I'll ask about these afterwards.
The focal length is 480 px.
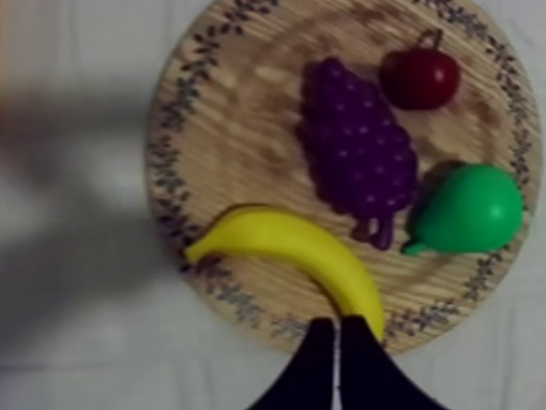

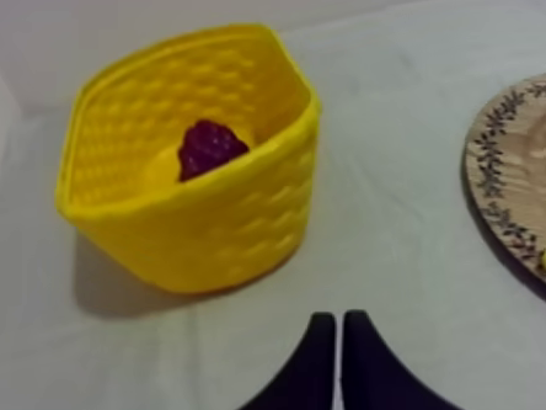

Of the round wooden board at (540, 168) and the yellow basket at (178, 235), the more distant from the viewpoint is the round wooden board.
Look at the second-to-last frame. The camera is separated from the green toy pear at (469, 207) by 31.9 centimetres.
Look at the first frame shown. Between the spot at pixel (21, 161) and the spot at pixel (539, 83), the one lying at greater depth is the spot at pixel (539, 83).
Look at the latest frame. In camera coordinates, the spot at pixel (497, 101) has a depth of 42.3 centimetres.
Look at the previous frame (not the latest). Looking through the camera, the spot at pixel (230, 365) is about 36.2 centimetres away.
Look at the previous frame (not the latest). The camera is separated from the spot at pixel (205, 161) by 34.2 centimetres.
